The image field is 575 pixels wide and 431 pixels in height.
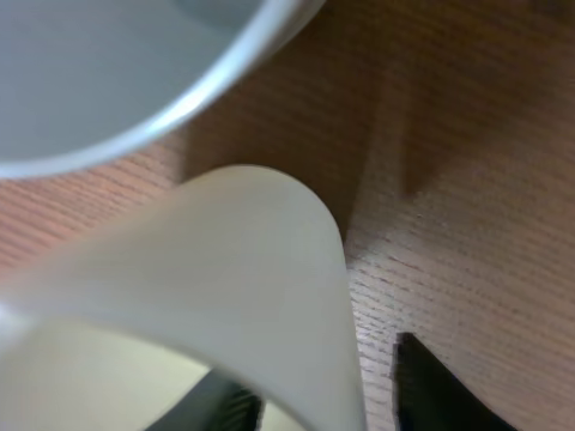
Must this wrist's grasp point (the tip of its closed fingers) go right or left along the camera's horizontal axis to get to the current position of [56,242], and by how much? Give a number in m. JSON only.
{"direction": "left", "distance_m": 0.091}

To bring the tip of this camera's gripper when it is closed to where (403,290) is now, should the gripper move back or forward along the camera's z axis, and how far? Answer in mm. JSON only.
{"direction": "forward", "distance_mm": 35}

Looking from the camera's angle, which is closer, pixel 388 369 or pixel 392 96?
pixel 392 96

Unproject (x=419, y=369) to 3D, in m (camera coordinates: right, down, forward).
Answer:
(0.025, 0.029, 0.072)

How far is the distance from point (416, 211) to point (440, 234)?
0.036 feet

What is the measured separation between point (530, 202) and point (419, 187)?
33 millimetres

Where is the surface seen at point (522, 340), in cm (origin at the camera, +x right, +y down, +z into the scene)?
(8.2, 4.4, 12.8)

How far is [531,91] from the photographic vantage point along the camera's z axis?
0.325 feet

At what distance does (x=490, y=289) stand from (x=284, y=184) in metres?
0.076

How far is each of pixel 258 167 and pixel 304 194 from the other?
17mm

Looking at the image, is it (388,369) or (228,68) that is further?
(388,369)

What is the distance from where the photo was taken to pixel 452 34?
0.322 feet

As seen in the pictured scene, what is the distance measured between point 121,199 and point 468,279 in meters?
0.119

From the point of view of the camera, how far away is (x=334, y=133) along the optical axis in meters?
0.114

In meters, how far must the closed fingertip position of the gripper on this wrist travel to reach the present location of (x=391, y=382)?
0.068

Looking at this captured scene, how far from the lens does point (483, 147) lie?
10.7 centimetres

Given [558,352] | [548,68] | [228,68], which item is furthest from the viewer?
[558,352]

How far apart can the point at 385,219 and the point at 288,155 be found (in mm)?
36

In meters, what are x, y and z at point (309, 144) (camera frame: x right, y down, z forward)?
(0.007, -0.021, 0.117)

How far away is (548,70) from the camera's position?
9.6 cm

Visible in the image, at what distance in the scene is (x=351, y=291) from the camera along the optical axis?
13.3cm

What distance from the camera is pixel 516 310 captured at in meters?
0.124

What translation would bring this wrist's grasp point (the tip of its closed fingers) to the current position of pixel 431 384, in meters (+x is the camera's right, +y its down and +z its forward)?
(0.018, -0.005, -0.029)

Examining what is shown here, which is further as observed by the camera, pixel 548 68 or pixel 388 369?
pixel 388 369

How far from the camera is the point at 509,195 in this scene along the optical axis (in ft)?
0.363

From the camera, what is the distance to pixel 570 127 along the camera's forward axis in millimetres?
100

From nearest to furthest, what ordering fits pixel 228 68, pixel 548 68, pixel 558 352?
pixel 228 68
pixel 548 68
pixel 558 352
